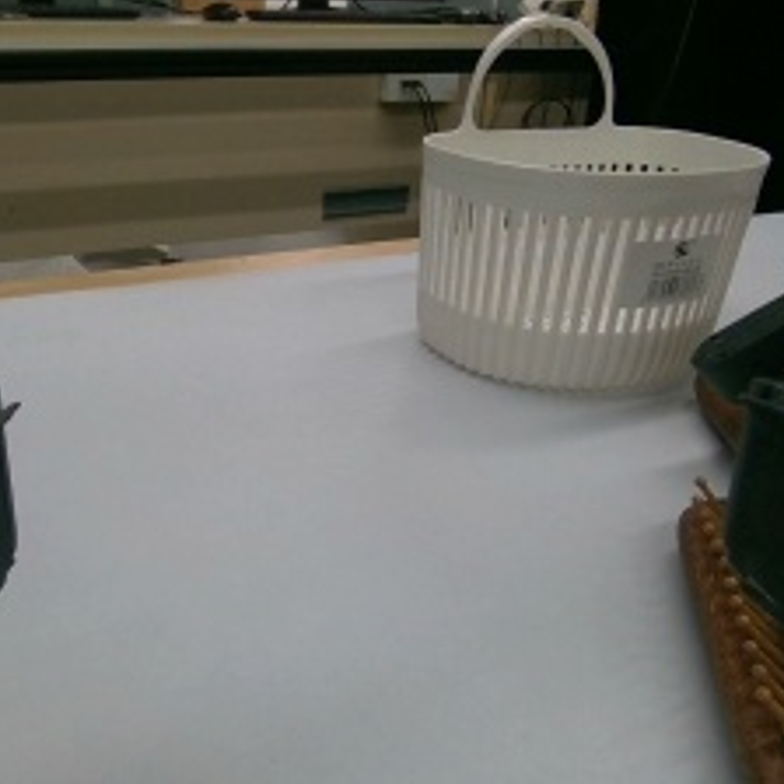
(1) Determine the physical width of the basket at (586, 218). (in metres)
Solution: 0.142 metres
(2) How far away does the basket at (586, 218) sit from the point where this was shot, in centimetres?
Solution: 30.7 centimetres
